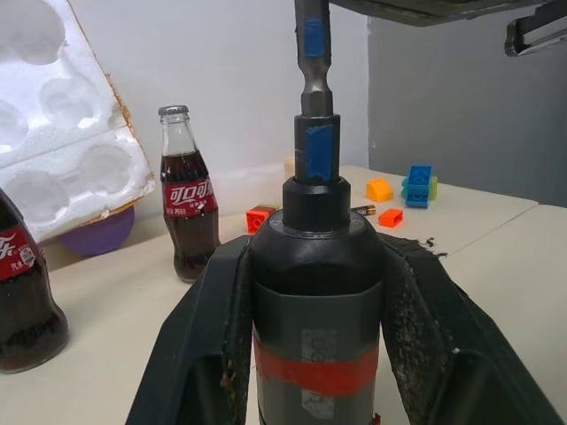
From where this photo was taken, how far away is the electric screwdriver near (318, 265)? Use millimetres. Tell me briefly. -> Looks like 78 mm.
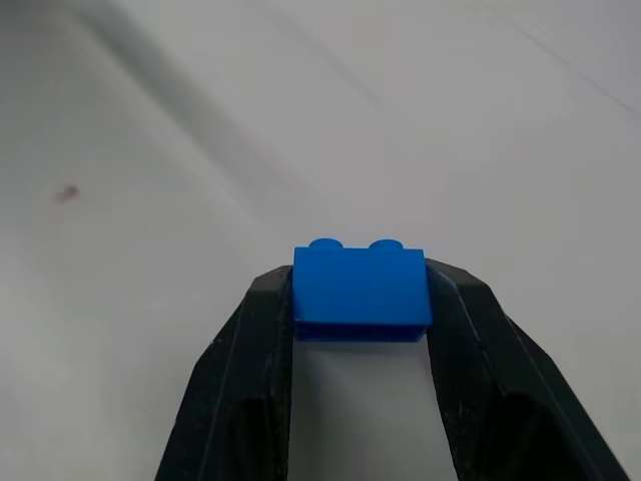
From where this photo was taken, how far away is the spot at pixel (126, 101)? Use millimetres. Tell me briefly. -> Looks like 148 mm.
